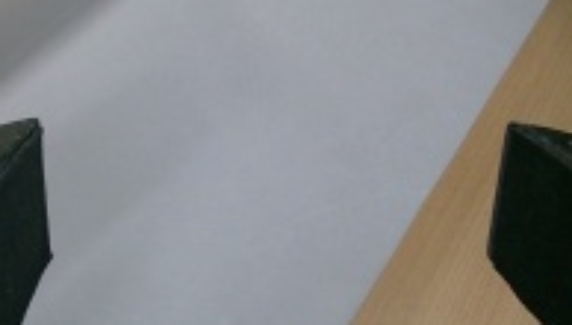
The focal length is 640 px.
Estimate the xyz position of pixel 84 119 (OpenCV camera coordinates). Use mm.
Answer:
(-58, -12, 178)

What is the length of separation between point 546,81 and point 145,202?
19.6cm

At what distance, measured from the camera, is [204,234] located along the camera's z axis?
0.184 meters

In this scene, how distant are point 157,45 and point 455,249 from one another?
0.124 meters

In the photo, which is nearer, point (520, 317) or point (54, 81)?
point (54, 81)

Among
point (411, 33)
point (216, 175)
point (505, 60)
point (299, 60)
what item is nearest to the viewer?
point (216, 175)

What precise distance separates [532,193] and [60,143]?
0.124 metres

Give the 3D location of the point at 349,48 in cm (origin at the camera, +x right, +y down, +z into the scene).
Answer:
(2.2, -4.2, 24.1)

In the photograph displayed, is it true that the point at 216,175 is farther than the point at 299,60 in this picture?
No

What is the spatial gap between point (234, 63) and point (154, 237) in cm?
6.8

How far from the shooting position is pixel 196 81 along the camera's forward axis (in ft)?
0.665

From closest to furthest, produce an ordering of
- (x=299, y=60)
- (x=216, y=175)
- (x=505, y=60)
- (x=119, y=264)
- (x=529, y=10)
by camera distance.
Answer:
(x=119, y=264) → (x=216, y=175) → (x=299, y=60) → (x=505, y=60) → (x=529, y=10)

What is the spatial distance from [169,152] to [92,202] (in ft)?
0.094

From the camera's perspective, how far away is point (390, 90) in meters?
0.243

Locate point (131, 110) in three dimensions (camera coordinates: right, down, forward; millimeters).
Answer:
(-47, -15, 187)

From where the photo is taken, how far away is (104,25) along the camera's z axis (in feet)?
0.636

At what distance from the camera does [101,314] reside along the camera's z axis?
0.161m

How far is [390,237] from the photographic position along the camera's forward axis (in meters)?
0.216

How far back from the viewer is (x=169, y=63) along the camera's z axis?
0.200m

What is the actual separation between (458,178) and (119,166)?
0.421 feet

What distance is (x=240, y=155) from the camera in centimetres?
20.0

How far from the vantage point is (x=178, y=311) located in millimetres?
171

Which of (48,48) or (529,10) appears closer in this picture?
(48,48)
